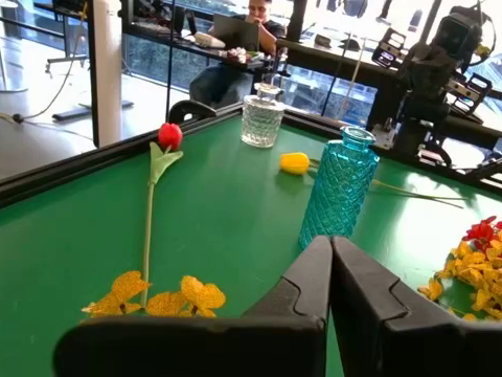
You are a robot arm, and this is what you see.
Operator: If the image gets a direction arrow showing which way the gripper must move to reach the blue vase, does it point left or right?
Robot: Right
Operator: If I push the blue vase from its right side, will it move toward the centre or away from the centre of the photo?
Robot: Toward the centre
